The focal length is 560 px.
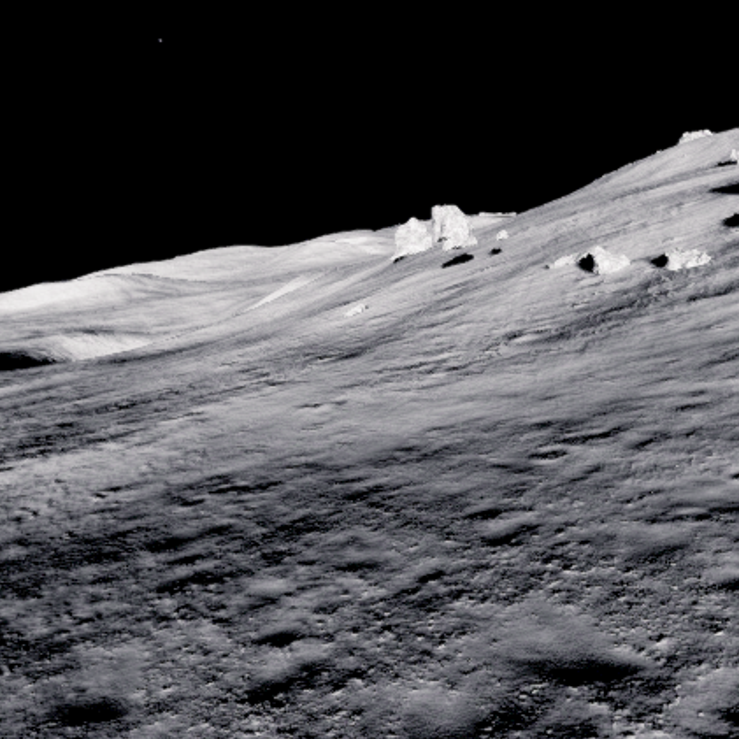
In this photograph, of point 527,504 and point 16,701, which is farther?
point 527,504

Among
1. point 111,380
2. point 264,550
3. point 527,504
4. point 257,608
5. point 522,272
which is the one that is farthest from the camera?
point 111,380

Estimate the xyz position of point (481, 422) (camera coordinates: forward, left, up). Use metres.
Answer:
(14.91, -3.01, -1.45)

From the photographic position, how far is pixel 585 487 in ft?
31.8

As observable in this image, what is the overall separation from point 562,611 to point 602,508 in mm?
2750

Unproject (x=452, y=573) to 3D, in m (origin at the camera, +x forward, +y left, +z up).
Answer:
(8.00, -1.21, -3.00)

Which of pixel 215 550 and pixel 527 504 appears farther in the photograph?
pixel 215 550

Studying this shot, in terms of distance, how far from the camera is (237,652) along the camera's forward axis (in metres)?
7.28

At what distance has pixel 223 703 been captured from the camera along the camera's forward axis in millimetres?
6311

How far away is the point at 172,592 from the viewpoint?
9.49 metres

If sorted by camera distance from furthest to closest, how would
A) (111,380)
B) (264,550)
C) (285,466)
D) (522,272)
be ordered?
(111,380) > (522,272) > (285,466) > (264,550)

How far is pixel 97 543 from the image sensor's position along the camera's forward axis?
1284 centimetres

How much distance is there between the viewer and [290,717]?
5.84 m

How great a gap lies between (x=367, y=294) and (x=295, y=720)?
50.8 meters

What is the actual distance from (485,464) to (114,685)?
25.8ft

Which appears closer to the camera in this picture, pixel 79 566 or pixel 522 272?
pixel 79 566

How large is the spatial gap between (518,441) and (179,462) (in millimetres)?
11619

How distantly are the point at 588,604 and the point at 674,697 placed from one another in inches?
63.9

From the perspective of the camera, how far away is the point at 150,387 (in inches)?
1619

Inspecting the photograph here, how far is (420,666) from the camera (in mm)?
6196

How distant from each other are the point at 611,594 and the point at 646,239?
103ft

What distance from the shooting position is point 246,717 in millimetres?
5990

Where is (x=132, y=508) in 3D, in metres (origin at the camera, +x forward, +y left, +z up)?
(14.99, 6.39, -3.79)
